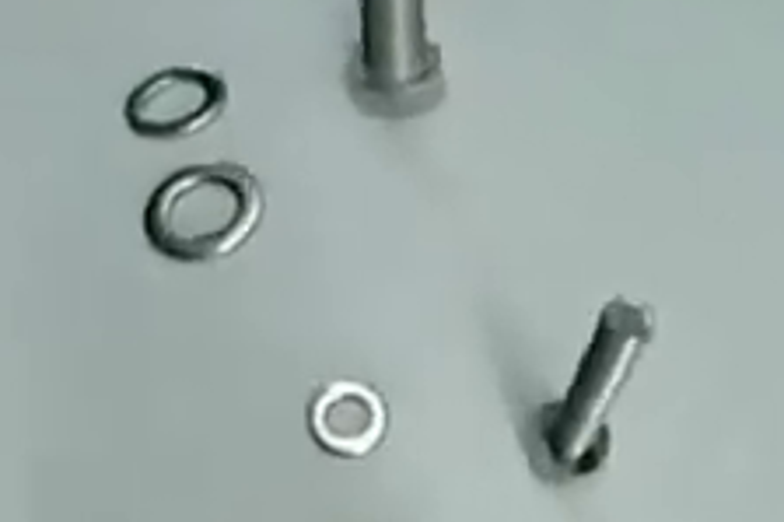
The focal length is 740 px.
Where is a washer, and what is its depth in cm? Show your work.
Position in the image: (190, 246)
Opposite edges: (145, 211), (260, 211)
Apparent size = 260 - 145 = 115 px
Actual size ≈ 3.5 cm
Depth = focal length * actual size / apparent size = 740 * 3.5 / 115 = 22.5 cm
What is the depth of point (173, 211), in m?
0.218
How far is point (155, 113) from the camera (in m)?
0.243
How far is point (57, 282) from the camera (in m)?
0.213
